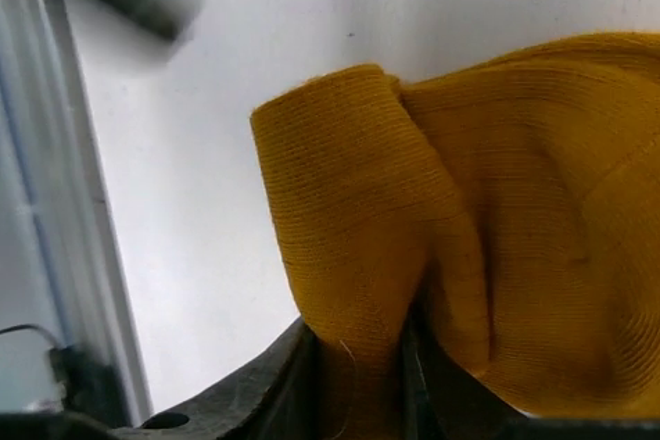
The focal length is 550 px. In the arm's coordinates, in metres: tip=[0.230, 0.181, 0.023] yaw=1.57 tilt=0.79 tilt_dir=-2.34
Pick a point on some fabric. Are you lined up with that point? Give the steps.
Fabric: pixel (588, 207)
Spot straight below the gripper: (397, 301)
Error right in the image: about 0.056 m
Error up in the image: about 0.042 m
Image right, in the arm's axes = (cos(yaw), sin(yaw)) = (cos(1.57), sin(1.57)) = (0.001, 1.000)
Image up, in the arm's axes = (-sin(yaw), cos(yaw)) = (-1.000, 0.001)
Move = error right * image right + error up * image up = 0.056 * (0.001, 1.000) + 0.042 * (-1.000, 0.001) = (-0.042, 0.056) m
New position = tip + move = (0.230, 0.181) + (-0.042, 0.056) = (0.188, 0.237) m
Distance to move = sqrt((-0.042)^2 + 0.056^2) = 0.070 m
Lined up (within 0.02 m)? 0.070 >= 0.02, so no
